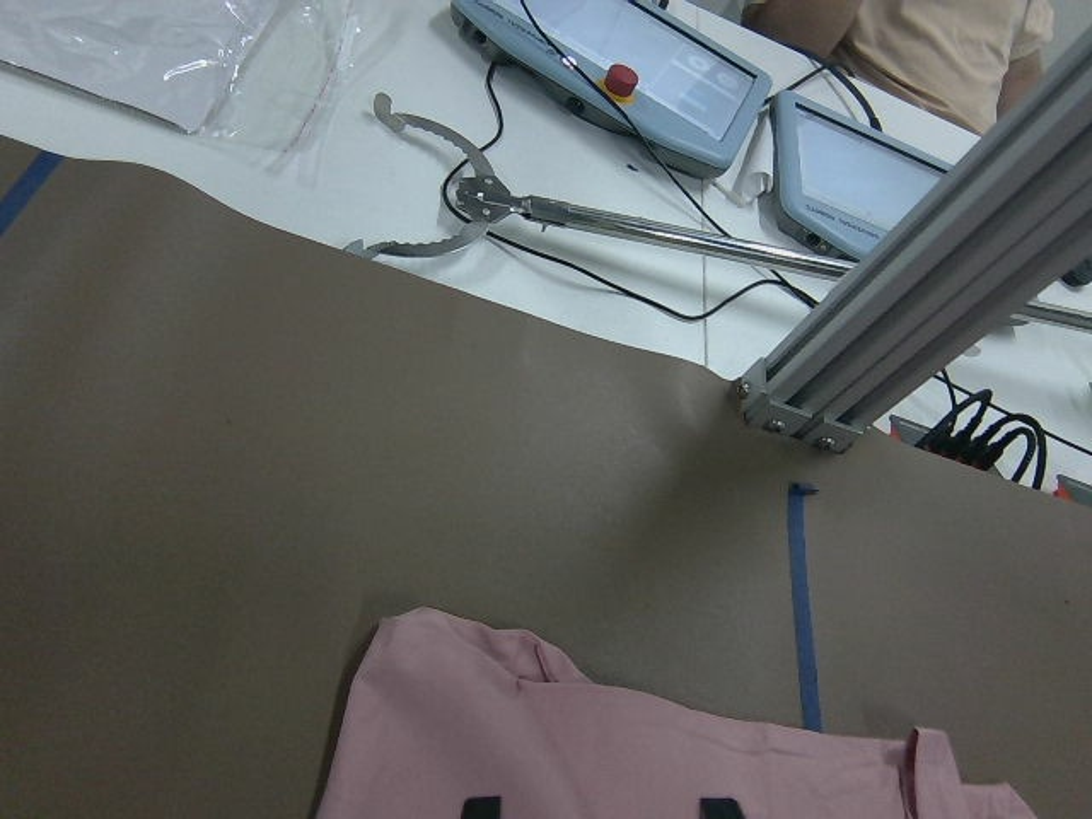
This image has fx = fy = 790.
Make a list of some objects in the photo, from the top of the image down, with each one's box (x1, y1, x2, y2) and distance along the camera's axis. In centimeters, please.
clear plastic bag: [203, 0, 362, 166]; 60.6 cm
metal reacher grabber tool: [345, 92, 1092, 331]; 59.8 cm
black cable bundle: [916, 389, 1046, 490]; 60.6 cm
pink cloth: [317, 609, 1034, 819]; 29.7 cm

